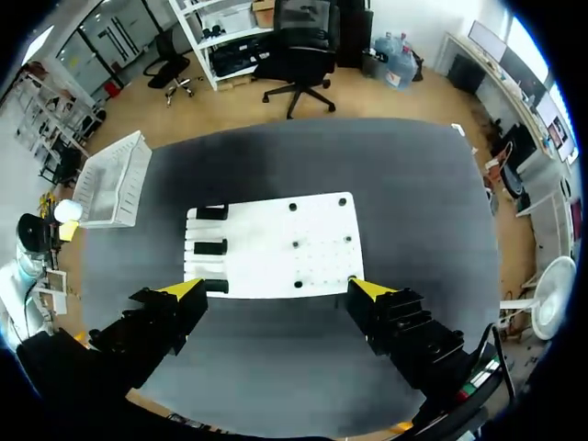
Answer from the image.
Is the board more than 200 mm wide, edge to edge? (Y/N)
N
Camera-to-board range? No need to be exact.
300 mm
